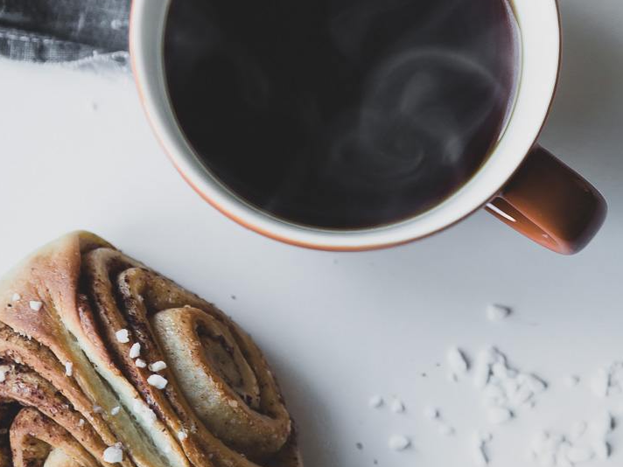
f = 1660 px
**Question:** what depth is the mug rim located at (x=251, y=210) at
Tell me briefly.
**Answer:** Approximately 14.2 in.

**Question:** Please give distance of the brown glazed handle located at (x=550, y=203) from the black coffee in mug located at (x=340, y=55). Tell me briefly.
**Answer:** They're about 2.3 in apart.

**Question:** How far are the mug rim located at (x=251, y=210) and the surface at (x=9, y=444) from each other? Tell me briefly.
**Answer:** About 3.9 in, straight-line.

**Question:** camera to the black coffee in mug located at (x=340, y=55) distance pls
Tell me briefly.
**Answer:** I'd say 14.8 in.

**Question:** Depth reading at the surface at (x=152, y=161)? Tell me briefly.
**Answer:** It's 17.1 in away.

